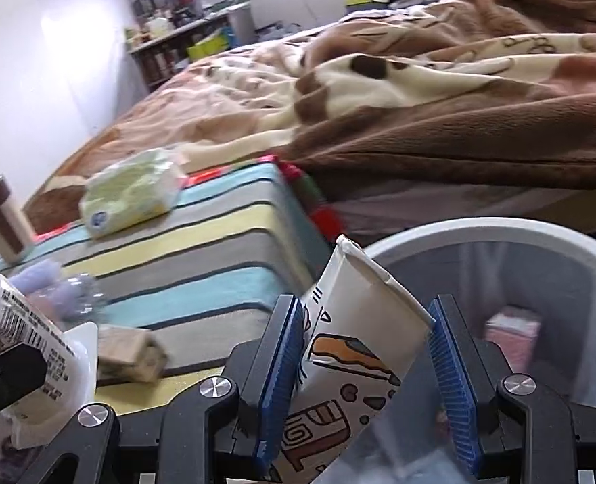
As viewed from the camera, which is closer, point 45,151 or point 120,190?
point 120,190

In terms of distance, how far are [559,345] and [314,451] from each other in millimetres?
260

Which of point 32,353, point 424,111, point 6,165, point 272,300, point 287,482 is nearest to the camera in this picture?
point 287,482

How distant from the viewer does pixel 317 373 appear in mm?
98

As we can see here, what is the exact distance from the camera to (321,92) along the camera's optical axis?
70.3 cm

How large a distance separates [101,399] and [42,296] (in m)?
0.15

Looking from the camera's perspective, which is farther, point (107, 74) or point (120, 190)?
point (107, 74)

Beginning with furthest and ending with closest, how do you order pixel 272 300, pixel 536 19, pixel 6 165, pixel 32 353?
pixel 6 165 > pixel 536 19 > pixel 272 300 > pixel 32 353

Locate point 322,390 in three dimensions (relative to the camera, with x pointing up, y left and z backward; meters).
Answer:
(-0.036, -0.005, -0.098)

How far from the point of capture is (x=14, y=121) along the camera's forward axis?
1.41m

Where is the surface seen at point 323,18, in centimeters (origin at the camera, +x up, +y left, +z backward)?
(141.6, -12.9, -238.7)

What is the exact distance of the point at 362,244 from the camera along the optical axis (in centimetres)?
56.7

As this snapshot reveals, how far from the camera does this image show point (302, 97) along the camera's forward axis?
28.58 inches

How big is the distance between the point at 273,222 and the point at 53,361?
28.3cm

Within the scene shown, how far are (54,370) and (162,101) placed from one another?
47.80 inches

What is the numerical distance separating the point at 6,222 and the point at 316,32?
1.44 meters

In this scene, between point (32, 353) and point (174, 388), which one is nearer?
point (32, 353)

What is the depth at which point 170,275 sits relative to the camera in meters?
0.38

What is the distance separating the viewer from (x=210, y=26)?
221.9cm

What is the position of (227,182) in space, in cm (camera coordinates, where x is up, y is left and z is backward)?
(7.1, 8.6, -49.9)

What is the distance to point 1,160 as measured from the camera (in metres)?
1.34

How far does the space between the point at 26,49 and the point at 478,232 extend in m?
2.00

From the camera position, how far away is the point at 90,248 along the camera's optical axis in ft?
1.62
